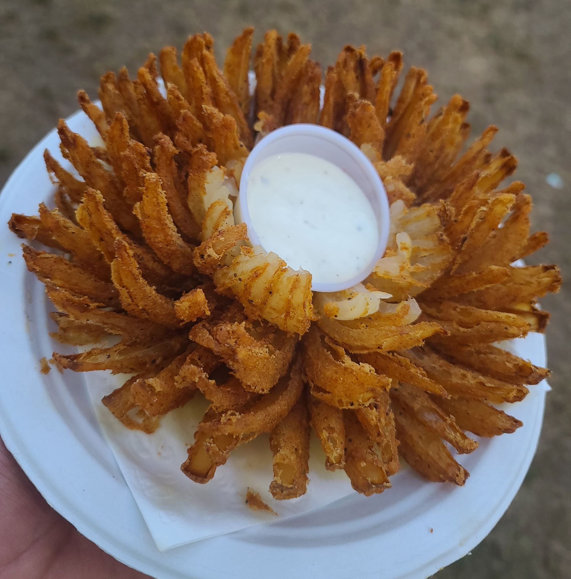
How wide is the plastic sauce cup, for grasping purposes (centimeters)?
6.1 cm

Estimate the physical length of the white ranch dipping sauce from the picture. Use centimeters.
5.6 cm

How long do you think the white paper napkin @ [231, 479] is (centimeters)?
15.1 cm

